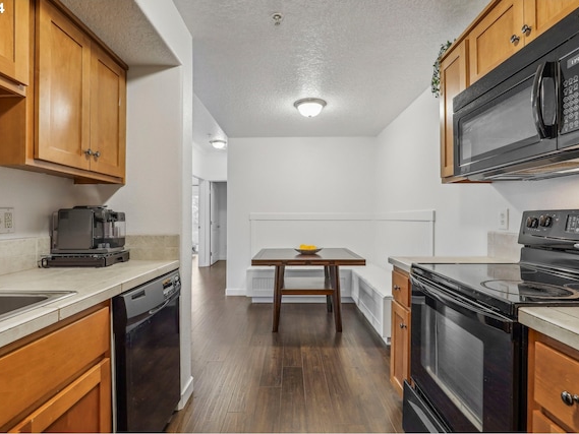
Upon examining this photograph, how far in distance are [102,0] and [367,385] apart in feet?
8.56

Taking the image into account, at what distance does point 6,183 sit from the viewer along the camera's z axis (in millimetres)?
1578

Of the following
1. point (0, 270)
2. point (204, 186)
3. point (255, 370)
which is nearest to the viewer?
point (0, 270)

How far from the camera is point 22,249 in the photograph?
64.7 inches

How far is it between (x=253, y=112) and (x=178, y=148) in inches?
74.8

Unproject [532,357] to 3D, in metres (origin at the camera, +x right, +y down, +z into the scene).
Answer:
(0.66, 0.38, 0.93)

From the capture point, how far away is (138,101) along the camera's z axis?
2.08 meters

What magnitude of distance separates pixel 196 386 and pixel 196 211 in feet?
22.6

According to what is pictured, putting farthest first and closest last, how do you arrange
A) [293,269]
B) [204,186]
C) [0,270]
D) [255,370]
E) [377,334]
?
[204,186] > [293,269] > [377,334] > [255,370] > [0,270]

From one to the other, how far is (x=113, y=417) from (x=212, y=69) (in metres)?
2.39

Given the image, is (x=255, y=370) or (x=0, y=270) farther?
(x=255, y=370)

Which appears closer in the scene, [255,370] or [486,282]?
[486,282]

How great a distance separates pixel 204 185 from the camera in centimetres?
750

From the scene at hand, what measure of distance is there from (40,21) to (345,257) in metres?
2.81

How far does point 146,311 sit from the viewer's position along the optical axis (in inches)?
58.6

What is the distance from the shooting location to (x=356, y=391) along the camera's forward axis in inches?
86.3

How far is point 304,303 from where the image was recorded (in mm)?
4488

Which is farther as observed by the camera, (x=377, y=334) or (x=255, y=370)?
(x=377, y=334)

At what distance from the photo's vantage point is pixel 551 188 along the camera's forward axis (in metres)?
1.71

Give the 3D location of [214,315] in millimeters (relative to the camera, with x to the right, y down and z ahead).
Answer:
(-871, 1140, 3864)

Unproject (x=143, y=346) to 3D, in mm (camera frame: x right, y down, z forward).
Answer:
(-645, 573, 1478)

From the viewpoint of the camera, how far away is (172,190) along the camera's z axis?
6.64ft

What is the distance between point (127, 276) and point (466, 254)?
2277 mm
